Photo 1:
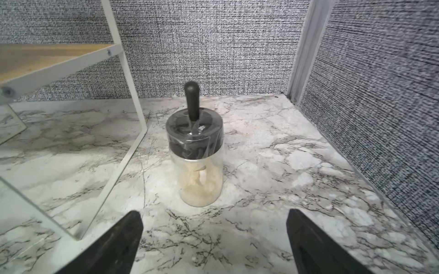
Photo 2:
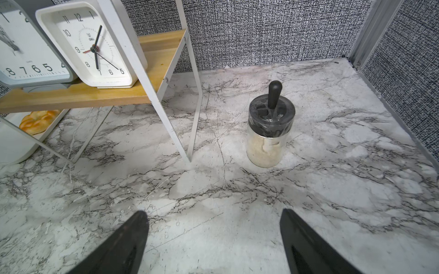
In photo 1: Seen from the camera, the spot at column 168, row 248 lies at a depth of 17.4 centimeters.
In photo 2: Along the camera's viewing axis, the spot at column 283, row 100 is 22.1 centimeters out.
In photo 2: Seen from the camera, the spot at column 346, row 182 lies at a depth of 25.0 centimeters.
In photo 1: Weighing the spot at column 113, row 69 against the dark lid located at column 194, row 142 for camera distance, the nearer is the dark lid located at column 194, row 142.
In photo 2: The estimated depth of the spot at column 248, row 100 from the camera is 40.0 centimeters.
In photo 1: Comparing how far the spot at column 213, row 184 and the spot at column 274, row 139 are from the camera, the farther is the spot at column 274, row 139.
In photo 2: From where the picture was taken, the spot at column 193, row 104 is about 42.8 centimeters away.
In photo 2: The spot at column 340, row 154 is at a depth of 27.8 centimeters.
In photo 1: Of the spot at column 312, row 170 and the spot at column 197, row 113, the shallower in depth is the spot at column 197, row 113.
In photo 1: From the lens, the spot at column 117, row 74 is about 44.3 centimeters away.
